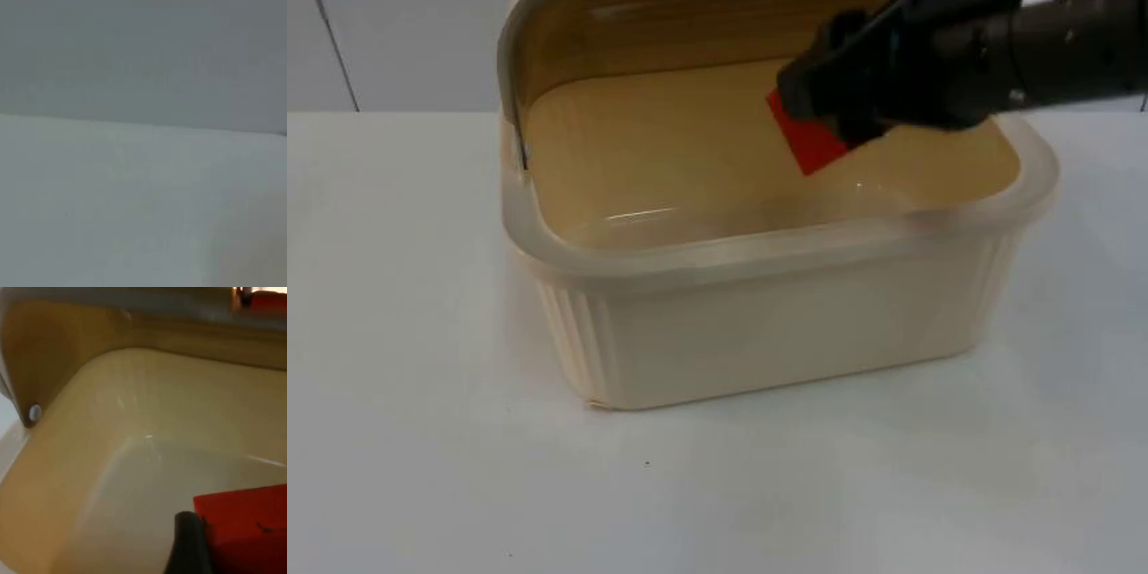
The spot at x=285, y=7 has a depth from the camera of 56.3 cm.
From the lens, the spot at x=59, y=10 is about 55.4 cm away.
The direct distance between the spot at x=24, y=75 and the spot at x=285, y=7 works out to 20.6 cm.
Straight-line distance, the spot at x=63, y=153 to the spot at x=286, y=9: 20.6 cm.
The straight-line distance between the spot at x=59, y=10 and the spot at x=218, y=191 is 19.7 cm.
The photo places the spot at x=286, y=9 at a depth of 56.4 cm.
Seen from the camera, the spot at x=24, y=75 lies at a depth of 60.6 cm.
